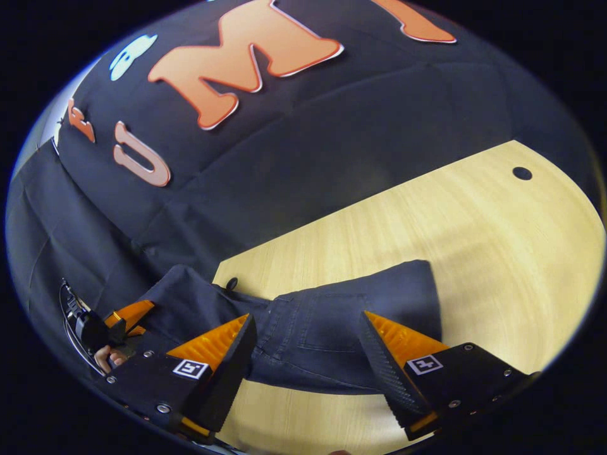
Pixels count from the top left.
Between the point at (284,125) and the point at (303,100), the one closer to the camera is the point at (303,100).
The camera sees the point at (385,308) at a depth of 0.240 meters.
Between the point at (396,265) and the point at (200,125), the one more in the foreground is the point at (396,265).
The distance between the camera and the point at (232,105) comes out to 0.345 meters.
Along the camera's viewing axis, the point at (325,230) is 0.508 meters out.
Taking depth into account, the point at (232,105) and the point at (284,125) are 0.130 meters apart.
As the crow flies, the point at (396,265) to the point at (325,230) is 0.240 meters.
